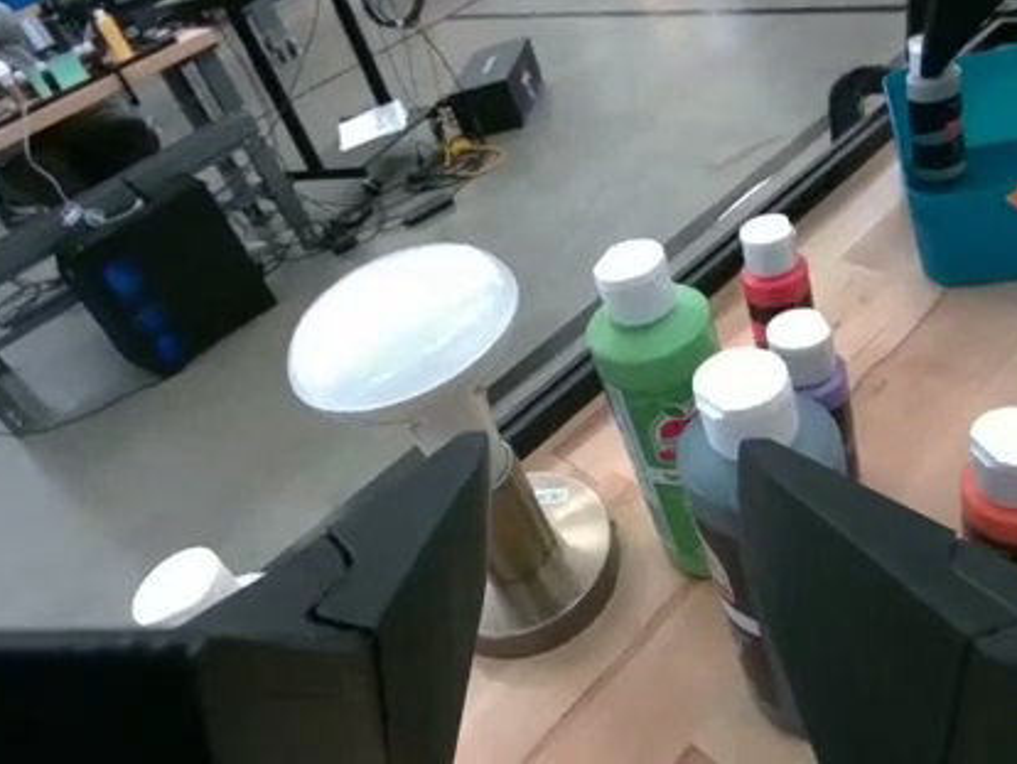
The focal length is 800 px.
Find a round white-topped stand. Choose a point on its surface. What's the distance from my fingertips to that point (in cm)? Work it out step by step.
Where the fingertips would meet: pixel (616, 468), depth ~ 11.0 cm
Round white-topped stand: pixel (401, 332), depth ~ 29.7 cm
Ahead = object depth - fingertip depth = 29.7 - 11.0 = 18.7 cm
Right of the fingertips ~ -6.3 cm
Down from the fingertips ~ -1.8 cm
Straight-line distance = sqrt(ahead**2 + right**2 + down**2) = sqrt(18.7**2 + (-6.3)**2 + (-1.8)**2) = 19.8 cm
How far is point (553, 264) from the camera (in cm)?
234.0
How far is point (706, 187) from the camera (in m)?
2.413
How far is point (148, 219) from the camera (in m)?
2.359
